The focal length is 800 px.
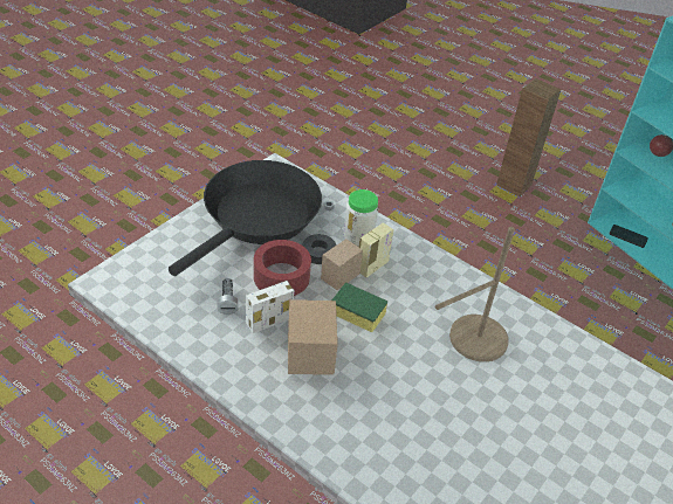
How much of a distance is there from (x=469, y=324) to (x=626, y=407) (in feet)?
0.98

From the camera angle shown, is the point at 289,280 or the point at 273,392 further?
the point at 289,280

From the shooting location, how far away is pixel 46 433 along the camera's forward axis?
2.33 m

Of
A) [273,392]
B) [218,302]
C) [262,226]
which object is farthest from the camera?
[262,226]

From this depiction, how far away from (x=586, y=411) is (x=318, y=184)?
2.399ft

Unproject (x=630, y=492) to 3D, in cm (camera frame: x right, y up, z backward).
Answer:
(45.7, -37.5, -125.2)

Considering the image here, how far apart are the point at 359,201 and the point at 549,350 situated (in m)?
0.45

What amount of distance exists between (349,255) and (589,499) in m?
0.58

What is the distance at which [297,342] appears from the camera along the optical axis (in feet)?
4.31

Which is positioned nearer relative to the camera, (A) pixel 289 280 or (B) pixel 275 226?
(A) pixel 289 280

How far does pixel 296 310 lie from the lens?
4.474 ft

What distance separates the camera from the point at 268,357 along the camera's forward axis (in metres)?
1.39

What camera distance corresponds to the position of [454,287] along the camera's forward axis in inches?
60.95

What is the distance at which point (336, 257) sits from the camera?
1.49 meters

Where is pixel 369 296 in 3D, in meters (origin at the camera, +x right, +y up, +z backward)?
(0.060, -0.081, -1.466)

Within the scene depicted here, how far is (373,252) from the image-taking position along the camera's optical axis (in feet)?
4.96

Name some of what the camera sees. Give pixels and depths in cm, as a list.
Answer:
- jar (361, 215): 154.7 cm
- box (311, 337): 132.3 cm

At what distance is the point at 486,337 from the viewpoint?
1.44 meters
